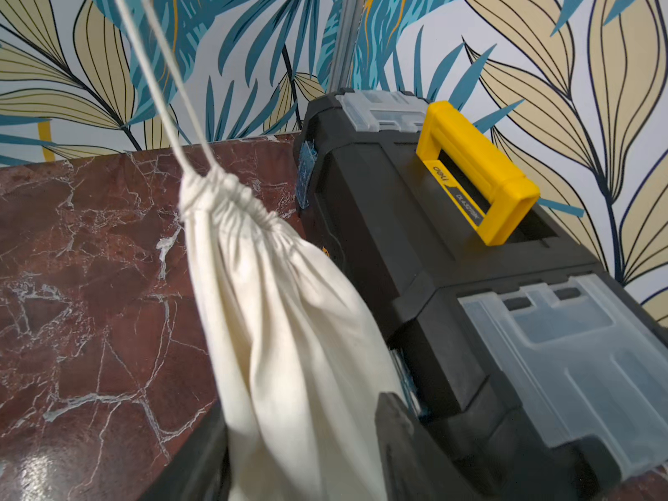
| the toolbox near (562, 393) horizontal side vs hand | right |
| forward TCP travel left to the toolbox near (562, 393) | 43 millimeters |
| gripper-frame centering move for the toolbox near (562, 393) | 140 millimeters right, 49 millimeters down |
